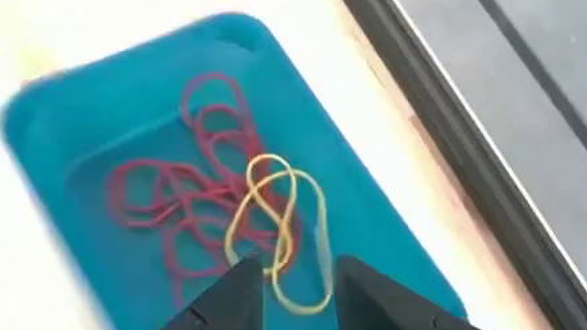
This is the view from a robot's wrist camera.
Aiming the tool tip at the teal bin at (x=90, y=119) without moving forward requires 3.6 inches left and 0.7 inches up.
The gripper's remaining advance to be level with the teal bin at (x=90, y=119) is 4.4 inches.
